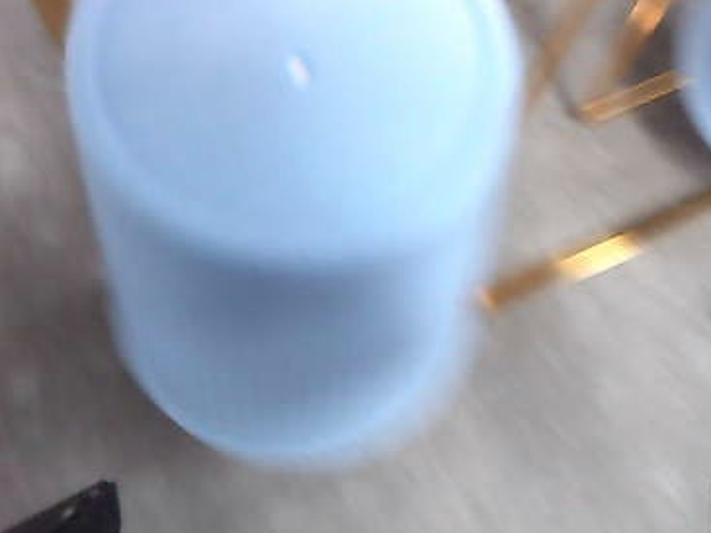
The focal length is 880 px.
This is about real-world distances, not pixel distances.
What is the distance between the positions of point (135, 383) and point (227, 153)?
0.158 metres

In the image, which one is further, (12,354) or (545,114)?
(545,114)

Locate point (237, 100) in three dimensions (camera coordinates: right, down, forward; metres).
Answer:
(-0.015, -0.021, 0.114)

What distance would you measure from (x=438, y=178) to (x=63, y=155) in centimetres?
19.2

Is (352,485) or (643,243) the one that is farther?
(643,243)

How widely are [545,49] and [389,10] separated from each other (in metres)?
0.190

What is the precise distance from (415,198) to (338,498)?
0.505 feet

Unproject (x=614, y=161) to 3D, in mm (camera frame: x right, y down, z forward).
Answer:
(83, -34, 284)

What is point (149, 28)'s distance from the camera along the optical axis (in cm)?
11.5

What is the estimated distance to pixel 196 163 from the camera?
0.365ft

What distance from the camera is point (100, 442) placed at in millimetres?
250

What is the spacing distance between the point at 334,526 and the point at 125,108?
0.163m

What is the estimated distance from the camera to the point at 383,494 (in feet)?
0.813

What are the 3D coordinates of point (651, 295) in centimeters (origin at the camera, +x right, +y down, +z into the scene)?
(9.2, 0.9, 27.0)

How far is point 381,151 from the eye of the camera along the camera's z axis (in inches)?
4.48

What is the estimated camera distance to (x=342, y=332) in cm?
13.5

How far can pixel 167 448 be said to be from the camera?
25.0 cm

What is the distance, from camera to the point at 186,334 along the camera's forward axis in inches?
5.65

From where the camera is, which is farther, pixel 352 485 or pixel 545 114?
pixel 545 114

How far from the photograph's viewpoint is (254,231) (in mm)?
110

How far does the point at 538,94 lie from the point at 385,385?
0.512 ft
